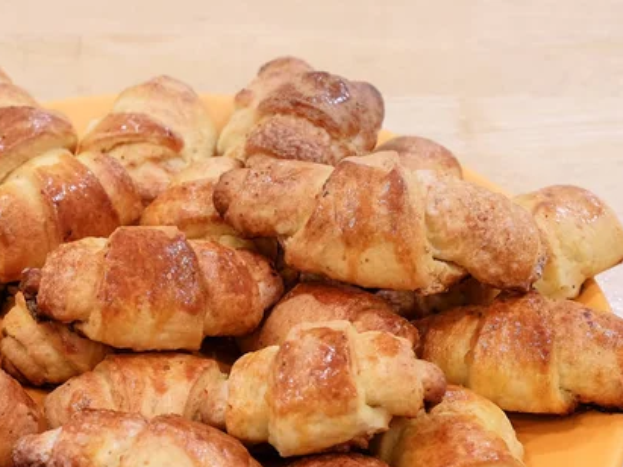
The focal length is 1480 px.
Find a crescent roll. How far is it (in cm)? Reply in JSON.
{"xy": [384, 225], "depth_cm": 43.6}
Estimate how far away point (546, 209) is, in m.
0.470
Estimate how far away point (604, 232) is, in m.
0.471
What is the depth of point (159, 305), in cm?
43.2
